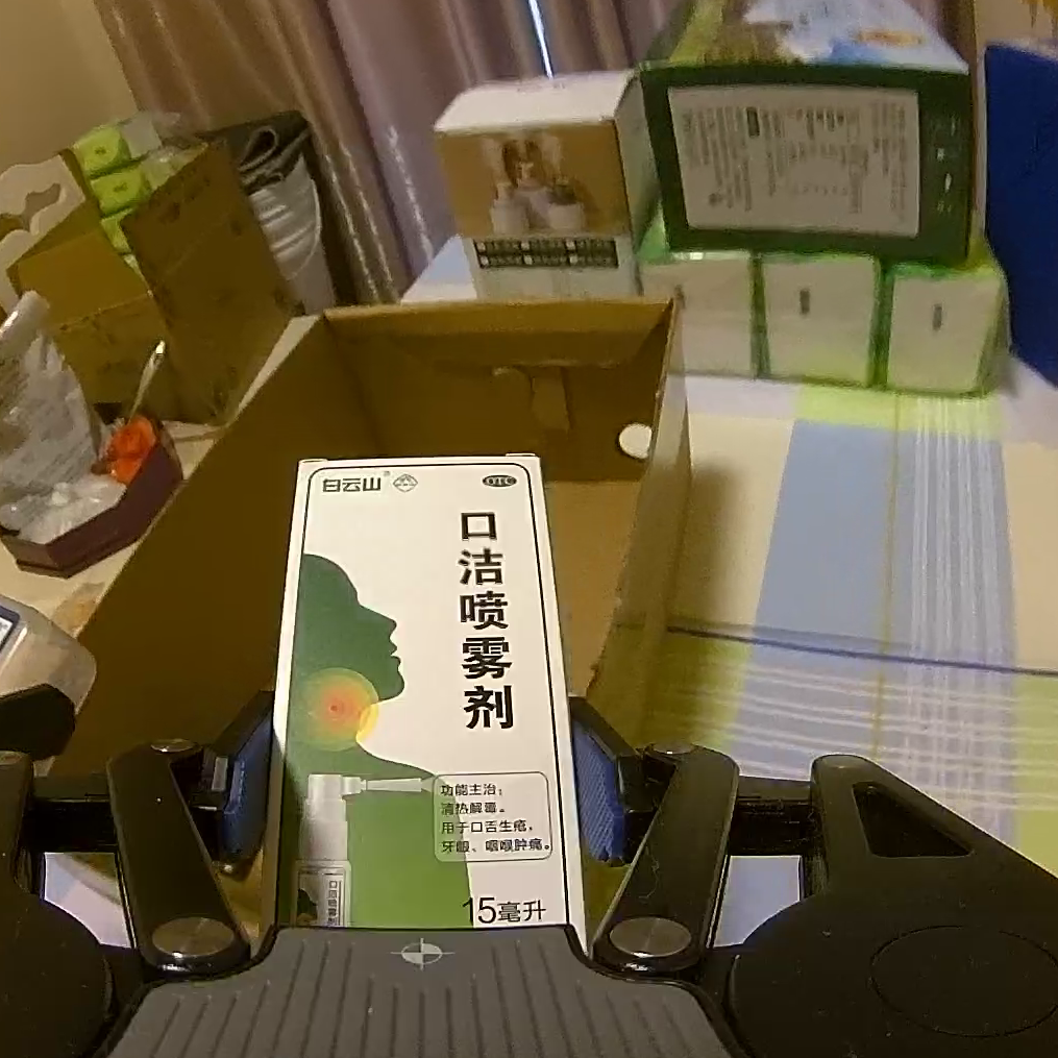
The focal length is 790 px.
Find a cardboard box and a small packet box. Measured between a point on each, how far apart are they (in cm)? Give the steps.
Cardboard box: pixel (807, 121), depth ≈ 36.7 cm
Small packet box: pixel (424, 804), depth ≈ 11.8 cm
Offset across the image ≈ 35.5 cm
Depth offset = 36.7 - 11.8 = 24.9 cm
Total distance = √(offset across the image² + depth offset²) = √(35.5² + 24.9²) = 43.4 cm
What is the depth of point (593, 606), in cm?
41.3
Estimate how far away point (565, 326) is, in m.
0.402
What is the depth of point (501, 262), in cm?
56.6
